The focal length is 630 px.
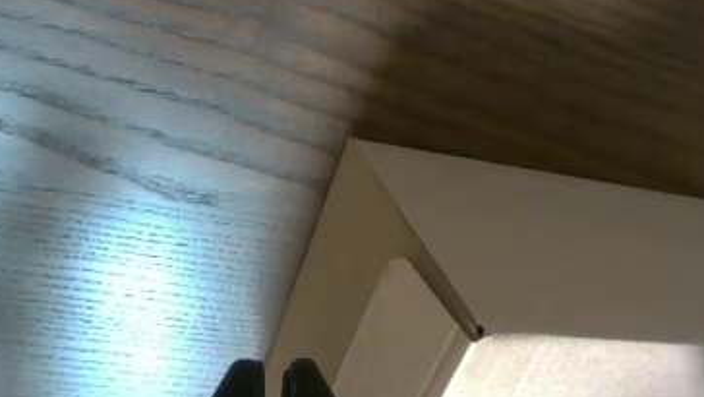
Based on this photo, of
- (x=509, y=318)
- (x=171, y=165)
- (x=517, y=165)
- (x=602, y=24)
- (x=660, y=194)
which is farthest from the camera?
(x=660, y=194)

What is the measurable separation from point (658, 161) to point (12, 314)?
0.876ft

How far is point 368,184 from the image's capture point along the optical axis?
208mm

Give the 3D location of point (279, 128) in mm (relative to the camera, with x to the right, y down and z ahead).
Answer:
(-26, -24, 217)

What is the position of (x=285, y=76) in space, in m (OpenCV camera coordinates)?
(-0.023, -0.041, 0.208)

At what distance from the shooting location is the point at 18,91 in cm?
18.3

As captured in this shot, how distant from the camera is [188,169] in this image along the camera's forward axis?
214mm

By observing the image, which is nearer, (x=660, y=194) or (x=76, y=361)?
(x=76, y=361)

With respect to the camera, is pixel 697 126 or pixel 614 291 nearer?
pixel 614 291

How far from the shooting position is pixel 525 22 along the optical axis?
225 millimetres

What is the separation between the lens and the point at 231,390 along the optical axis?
0.265 feet

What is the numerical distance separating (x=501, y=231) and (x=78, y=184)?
0.138 m

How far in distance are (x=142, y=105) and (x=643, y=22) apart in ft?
0.595

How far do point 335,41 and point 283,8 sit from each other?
21 millimetres

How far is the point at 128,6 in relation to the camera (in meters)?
0.180

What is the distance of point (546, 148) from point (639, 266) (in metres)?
0.067

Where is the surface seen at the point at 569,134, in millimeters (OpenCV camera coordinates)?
(84, -25, 258)

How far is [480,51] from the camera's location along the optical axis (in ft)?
0.740

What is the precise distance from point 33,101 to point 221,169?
2.60 inches

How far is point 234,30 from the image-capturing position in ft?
0.637

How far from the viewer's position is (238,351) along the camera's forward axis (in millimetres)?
267

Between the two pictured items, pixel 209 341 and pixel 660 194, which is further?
pixel 660 194

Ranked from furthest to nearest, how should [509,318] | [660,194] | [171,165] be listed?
[660,194] → [171,165] → [509,318]
